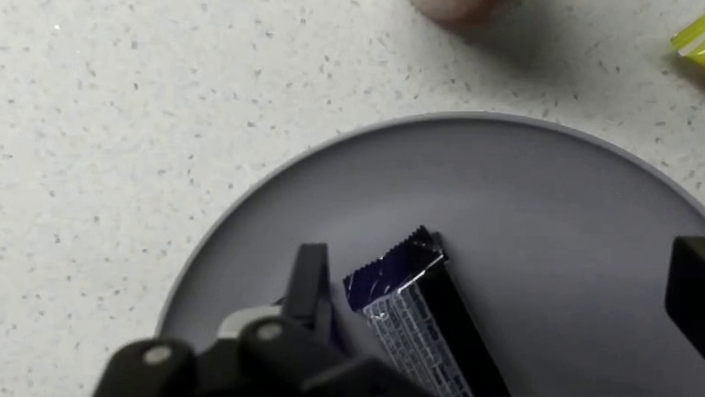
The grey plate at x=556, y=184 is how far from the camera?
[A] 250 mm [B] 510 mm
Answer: A
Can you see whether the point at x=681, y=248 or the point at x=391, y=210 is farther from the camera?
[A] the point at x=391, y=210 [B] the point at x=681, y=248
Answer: A
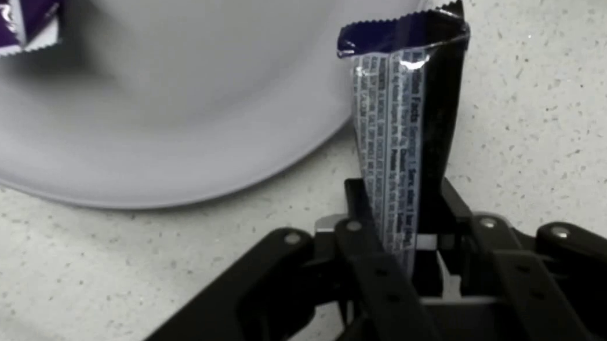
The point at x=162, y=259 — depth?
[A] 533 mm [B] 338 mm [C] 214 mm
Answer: C
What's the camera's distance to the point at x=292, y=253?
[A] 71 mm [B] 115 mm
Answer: B
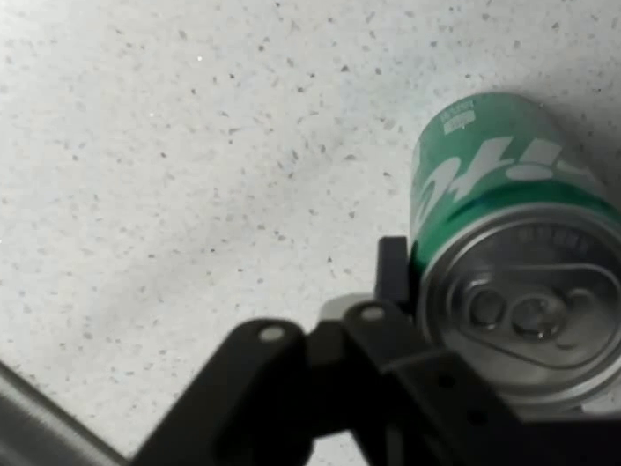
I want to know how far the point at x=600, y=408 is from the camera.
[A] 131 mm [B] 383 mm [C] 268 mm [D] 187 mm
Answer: C
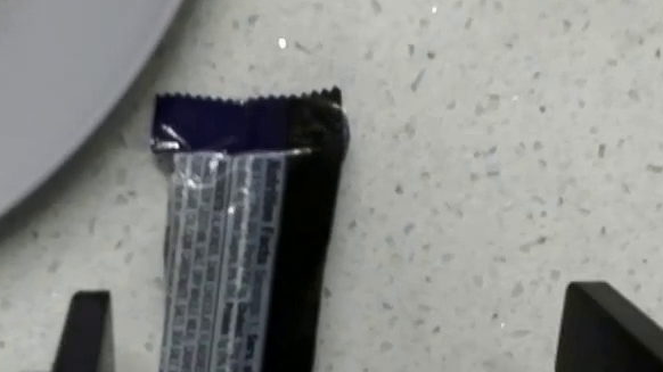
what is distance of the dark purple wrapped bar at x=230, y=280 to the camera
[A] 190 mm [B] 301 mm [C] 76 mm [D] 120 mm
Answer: A
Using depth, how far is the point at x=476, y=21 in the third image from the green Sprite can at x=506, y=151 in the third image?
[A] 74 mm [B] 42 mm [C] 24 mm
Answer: A
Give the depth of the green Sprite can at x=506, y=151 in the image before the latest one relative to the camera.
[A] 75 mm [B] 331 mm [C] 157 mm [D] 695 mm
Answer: C
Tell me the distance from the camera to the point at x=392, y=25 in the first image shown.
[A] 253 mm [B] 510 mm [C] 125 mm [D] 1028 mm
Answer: A
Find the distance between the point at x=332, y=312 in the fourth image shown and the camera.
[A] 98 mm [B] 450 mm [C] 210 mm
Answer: C
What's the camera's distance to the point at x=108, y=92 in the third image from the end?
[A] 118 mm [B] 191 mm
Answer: B
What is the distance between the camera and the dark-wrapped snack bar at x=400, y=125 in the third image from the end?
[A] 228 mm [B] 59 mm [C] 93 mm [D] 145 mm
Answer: D
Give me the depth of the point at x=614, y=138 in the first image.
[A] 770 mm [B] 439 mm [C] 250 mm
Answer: C
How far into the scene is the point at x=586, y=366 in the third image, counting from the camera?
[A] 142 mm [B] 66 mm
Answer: A
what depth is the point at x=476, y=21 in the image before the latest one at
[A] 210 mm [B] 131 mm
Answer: A
